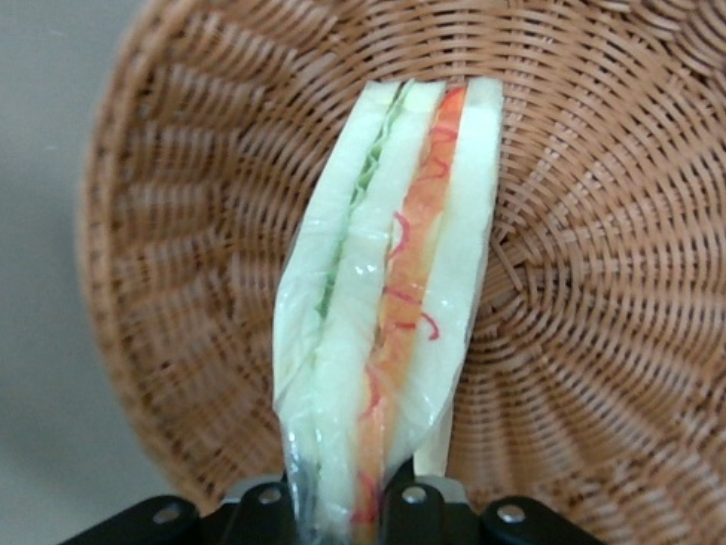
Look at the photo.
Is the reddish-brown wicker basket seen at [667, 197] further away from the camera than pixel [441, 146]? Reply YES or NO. YES
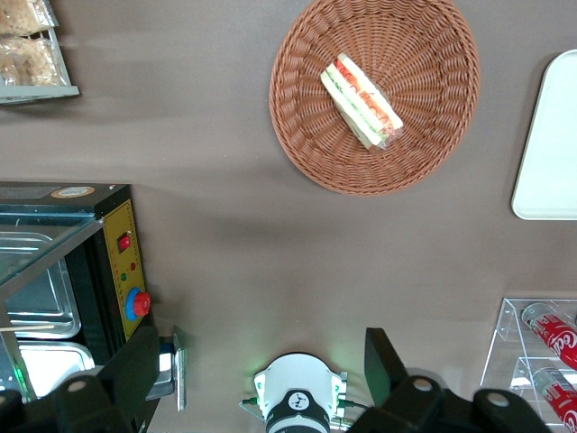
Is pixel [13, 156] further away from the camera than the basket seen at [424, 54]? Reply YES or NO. YES
